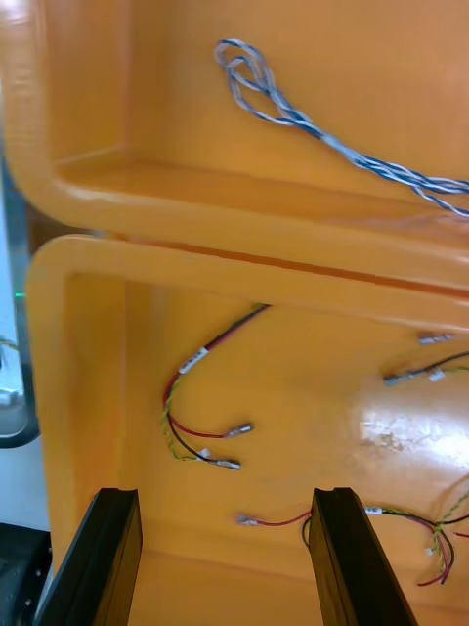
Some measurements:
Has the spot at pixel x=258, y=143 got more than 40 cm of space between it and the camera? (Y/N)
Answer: N
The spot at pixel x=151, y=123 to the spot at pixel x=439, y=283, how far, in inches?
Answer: 5.6
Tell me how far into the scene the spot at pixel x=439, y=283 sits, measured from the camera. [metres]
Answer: 0.138
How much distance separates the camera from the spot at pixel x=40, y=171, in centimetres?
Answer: 13.2
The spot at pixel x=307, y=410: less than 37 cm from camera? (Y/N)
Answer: Y
